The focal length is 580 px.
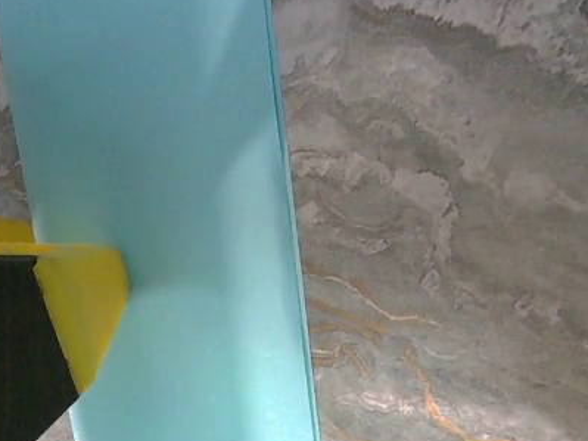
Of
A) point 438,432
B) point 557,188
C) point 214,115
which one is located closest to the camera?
point 557,188

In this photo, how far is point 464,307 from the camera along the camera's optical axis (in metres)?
0.110

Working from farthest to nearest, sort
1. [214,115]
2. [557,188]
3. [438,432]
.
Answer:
1. [214,115]
2. [438,432]
3. [557,188]

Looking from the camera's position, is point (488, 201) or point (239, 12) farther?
point (239, 12)

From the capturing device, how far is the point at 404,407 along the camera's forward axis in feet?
0.399

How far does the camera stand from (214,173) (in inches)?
5.77

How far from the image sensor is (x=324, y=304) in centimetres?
13.1

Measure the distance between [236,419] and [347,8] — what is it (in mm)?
108

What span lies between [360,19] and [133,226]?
9.1 centimetres

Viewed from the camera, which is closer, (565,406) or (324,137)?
(565,406)

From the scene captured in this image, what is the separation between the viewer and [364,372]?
0.127 m

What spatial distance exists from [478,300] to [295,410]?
0.058 m

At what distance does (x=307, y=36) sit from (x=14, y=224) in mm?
131

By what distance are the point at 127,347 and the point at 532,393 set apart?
124 mm

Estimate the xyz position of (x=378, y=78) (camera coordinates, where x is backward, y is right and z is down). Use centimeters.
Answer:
(-11.5, 1.6, -2.7)

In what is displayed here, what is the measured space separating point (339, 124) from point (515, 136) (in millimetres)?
36

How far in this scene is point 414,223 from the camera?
0.114 meters

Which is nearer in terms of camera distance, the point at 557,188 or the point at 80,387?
the point at 557,188

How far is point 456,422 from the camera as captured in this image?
0.376 feet

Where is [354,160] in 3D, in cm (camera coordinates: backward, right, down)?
(-12.1, 1.2, -1.2)

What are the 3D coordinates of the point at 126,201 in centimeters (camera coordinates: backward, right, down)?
(-17.1, -5.0, -0.6)

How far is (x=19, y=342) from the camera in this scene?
0.124 m

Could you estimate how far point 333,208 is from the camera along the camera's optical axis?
0.413 feet
